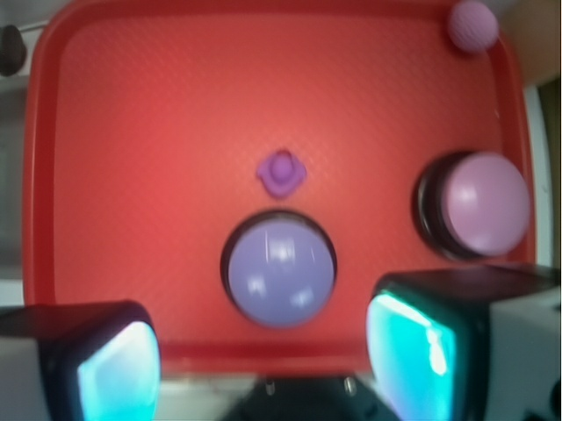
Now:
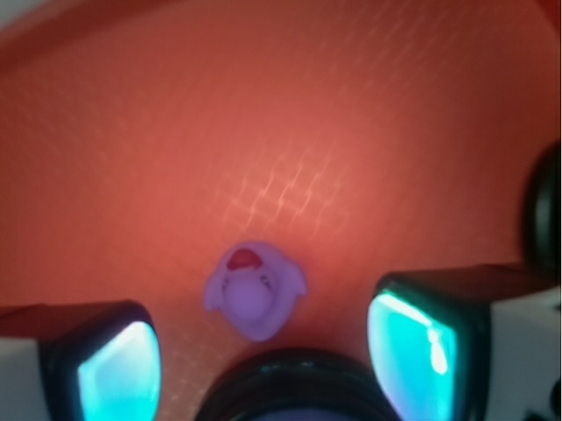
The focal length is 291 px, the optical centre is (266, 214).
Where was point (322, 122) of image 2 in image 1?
[333, 113]
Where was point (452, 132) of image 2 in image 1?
[393, 137]
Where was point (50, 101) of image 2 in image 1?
[196, 55]
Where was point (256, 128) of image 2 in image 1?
[301, 106]
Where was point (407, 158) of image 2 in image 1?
[367, 142]
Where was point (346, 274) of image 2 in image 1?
[323, 186]
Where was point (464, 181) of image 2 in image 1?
[391, 161]
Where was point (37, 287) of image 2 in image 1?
[163, 149]
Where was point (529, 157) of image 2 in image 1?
[428, 160]
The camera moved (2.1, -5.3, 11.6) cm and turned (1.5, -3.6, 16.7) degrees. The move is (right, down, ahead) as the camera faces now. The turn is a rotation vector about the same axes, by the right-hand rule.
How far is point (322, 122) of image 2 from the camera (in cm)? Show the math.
In image 1: (333, 113)
Lens distortion: small
Corrected for the turn = (333, 113) rotated by (-1.5, 3.6, -16.7) degrees = (320, 102)
Parallax in y = 102 - 122 = -20 px
Pixels from centre = 102 - 214 = -112 px
Depth = (focal length × move down - pixels from centre × move ahead) / parallax = (291 × (-5.3) - (-112) × 11.6) / (-20) = (-1542.3 - (-1299.2)) / (-20) = -243.1 / (-20) = 12.2 cm
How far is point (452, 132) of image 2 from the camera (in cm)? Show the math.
In image 1: (393, 137)
Lens distortion: too large to triangulate
Depth by eye ≈ 11.2 cm
